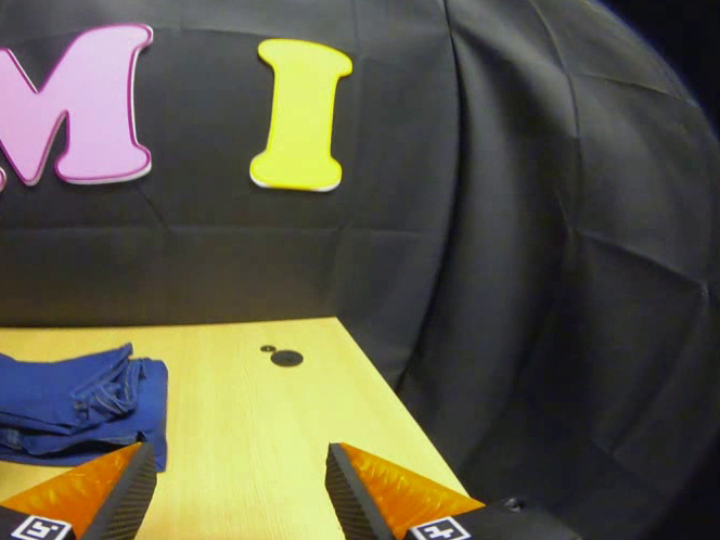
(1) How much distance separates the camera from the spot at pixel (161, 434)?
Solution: 11.4 inches
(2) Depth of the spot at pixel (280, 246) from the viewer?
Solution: 22.7 inches
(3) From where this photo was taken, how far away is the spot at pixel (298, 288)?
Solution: 25.0 inches
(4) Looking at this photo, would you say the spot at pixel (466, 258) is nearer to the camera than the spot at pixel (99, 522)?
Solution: no
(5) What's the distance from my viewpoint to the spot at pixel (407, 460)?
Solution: 14.3 inches
